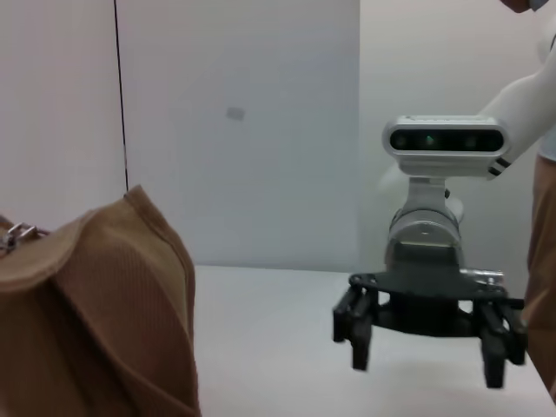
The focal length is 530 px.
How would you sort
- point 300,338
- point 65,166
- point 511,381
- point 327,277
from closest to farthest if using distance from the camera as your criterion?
point 511,381 < point 300,338 < point 65,166 < point 327,277

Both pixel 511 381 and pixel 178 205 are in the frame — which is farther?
pixel 178 205

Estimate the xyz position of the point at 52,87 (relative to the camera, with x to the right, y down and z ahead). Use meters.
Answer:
(-0.297, -0.167, 0.723)

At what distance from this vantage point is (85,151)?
0.81 m

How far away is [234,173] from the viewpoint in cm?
89.9

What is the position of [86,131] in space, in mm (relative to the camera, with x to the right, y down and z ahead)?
(-281, -120, 807)

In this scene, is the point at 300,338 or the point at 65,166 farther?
the point at 65,166

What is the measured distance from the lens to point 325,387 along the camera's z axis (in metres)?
0.54

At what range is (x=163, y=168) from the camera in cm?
92.0

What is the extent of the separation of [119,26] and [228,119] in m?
0.24

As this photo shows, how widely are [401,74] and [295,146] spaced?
2.146 ft

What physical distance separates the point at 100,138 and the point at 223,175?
20.6 cm

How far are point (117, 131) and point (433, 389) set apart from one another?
25.26 inches

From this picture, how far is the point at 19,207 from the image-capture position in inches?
26.30

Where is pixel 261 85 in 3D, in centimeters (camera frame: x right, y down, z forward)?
(-1.7, -20.3, 85.8)

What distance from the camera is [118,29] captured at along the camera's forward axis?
2.901ft

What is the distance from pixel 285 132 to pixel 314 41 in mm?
148

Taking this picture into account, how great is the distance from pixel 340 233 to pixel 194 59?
1.231 ft

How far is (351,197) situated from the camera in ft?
2.85

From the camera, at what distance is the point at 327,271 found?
90.8 cm

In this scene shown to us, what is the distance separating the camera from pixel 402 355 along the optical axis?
60.4 cm

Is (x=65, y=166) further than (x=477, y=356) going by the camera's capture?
Yes

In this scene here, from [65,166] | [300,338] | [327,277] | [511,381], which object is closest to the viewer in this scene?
[511,381]
